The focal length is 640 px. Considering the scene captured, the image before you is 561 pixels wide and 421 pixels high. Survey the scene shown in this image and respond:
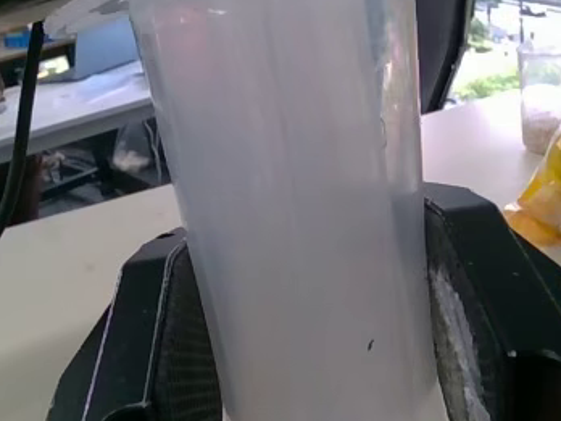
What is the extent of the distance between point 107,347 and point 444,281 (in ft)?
0.134

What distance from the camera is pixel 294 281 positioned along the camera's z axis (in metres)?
0.080

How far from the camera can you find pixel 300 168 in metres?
0.077

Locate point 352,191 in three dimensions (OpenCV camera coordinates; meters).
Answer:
(0.009, -0.002, 0.078)

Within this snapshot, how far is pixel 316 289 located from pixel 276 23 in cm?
3.3

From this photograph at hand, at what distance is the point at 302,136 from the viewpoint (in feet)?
0.251

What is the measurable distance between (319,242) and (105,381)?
0.030m

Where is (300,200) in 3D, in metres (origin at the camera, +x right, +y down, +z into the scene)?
(0.002, -0.001, 0.078)

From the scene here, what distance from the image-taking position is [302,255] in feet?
0.261

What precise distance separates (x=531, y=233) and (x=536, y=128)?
16.9 centimetres

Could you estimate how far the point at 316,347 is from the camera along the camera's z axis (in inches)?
3.26

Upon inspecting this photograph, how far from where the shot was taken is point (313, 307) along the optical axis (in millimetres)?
81

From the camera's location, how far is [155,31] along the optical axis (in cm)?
7.5

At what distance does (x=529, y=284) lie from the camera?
0.068 meters

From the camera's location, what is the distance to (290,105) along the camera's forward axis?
76 millimetres

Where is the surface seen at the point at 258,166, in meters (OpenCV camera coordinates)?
(-0.003, -0.005, 0.078)
